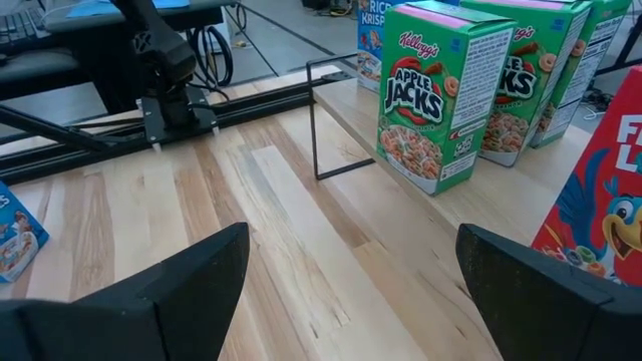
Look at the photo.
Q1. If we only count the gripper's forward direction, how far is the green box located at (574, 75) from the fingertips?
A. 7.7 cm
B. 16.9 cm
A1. B

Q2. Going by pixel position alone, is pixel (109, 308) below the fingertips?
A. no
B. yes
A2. B

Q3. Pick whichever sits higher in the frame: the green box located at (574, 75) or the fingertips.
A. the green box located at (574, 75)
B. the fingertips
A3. A

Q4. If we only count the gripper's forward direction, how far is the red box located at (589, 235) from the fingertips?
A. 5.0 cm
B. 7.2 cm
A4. A

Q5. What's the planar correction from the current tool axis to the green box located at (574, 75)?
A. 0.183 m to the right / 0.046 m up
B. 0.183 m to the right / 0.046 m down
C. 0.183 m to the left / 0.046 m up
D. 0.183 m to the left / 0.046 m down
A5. A

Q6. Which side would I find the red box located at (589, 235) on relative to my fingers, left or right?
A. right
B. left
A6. A

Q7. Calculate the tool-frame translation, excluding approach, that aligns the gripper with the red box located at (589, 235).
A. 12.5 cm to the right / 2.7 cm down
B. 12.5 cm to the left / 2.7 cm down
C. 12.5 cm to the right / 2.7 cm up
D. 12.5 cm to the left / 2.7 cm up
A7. A

